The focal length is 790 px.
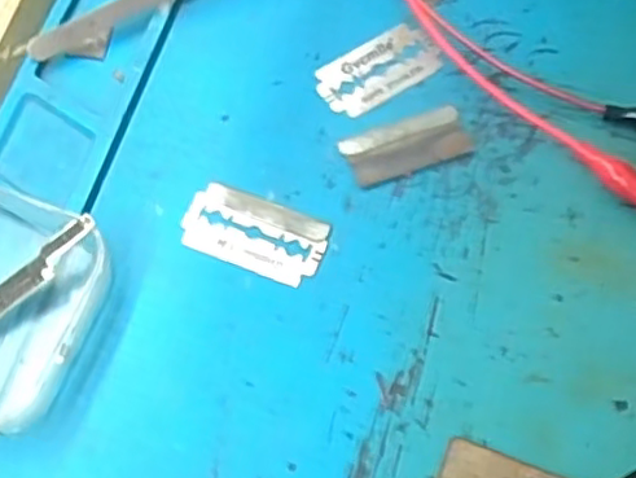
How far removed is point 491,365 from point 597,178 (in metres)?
0.067

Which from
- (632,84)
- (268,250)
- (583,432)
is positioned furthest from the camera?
(632,84)

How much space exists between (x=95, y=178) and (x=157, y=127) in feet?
0.088

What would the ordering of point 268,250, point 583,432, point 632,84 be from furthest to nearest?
point 632,84 > point 268,250 > point 583,432

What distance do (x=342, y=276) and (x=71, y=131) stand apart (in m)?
0.098

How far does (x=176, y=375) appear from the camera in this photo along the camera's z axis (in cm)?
21.3

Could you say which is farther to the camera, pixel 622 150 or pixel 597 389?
pixel 622 150

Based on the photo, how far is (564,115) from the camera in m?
0.252

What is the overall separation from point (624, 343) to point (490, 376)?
3.8cm

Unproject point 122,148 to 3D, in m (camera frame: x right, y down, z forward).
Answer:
(-0.062, -0.029, 0.246)

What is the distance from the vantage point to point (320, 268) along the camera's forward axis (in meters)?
0.228

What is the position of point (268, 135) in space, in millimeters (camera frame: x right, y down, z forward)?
(-16, -33, 249)

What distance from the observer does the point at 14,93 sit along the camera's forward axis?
0.820ft

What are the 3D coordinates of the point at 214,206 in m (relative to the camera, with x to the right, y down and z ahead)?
(-0.031, -0.010, 0.235)

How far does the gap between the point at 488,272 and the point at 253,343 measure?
7.0 cm

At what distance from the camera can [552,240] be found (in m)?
0.233

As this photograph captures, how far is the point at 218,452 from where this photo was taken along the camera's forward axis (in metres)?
0.204

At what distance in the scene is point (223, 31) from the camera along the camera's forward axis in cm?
26.8

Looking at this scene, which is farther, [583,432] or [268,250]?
[268,250]

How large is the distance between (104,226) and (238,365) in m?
0.060

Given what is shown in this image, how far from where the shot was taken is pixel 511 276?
228 mm

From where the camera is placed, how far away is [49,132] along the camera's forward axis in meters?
0.246

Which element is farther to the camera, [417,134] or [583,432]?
[417,134]
